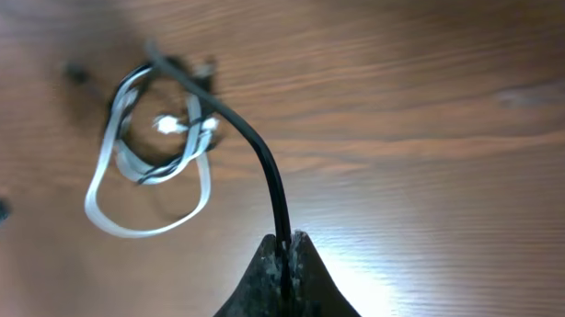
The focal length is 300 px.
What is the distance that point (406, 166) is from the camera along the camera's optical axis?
0.25m

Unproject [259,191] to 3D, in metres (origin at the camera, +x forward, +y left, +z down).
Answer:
(0.290, 0.022, 0.032)

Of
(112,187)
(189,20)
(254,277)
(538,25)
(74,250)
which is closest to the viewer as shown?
(254,277)

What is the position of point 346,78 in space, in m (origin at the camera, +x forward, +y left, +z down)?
(0.263, -0.056, -0.070)

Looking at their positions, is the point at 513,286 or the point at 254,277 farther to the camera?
the point at 513,286

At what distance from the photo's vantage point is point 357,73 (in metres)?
0.26

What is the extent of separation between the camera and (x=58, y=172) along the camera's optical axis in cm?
36.7

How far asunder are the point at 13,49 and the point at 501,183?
56.6cm

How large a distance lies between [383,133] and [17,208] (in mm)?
470

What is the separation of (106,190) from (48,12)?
0.23 m

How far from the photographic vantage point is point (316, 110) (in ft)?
0.89

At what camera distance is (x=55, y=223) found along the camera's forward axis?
0.37 metres

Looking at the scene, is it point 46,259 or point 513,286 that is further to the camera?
point 46,259

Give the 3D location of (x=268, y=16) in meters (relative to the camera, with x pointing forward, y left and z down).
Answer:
(0.280, 0.013, -0.135)

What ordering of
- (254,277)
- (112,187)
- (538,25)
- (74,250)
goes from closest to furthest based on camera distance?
(254,277) → (538,25) → (112,187) → (74,250)

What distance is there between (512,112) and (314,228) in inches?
7.24

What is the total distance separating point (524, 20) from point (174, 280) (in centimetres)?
39.6

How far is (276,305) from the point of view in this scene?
0.203ft

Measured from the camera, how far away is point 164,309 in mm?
331

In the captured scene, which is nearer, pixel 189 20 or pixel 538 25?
pixel 538 25

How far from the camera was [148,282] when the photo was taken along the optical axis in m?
0.34

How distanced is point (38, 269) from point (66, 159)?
0.515ft

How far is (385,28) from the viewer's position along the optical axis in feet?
0.83
